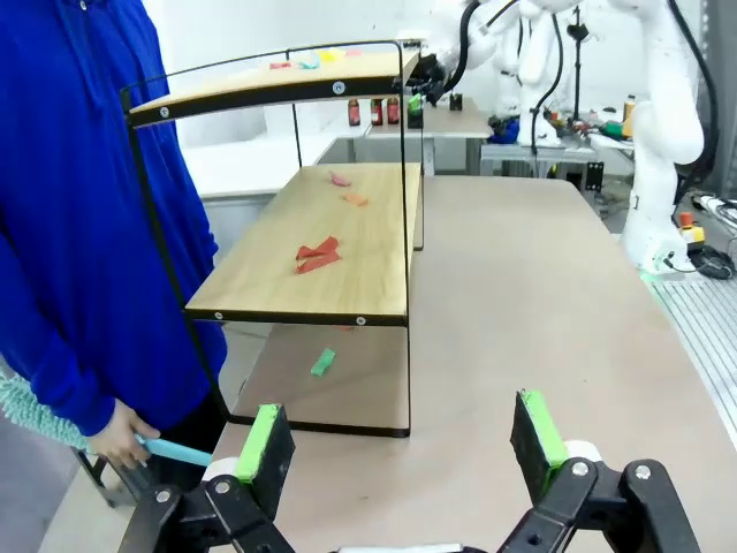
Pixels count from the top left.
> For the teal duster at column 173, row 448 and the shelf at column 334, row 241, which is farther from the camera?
It would be the teal duster.
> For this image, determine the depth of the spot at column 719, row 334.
The depth is 67.1 centimeters.
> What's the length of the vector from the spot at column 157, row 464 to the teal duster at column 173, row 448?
About 19.9 centimeters, straight-line.
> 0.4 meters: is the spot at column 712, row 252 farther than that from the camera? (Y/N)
Y
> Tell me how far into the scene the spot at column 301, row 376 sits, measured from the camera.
About 50.1 centimeters.
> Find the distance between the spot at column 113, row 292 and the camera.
About 51.0 centimeters from the camera.
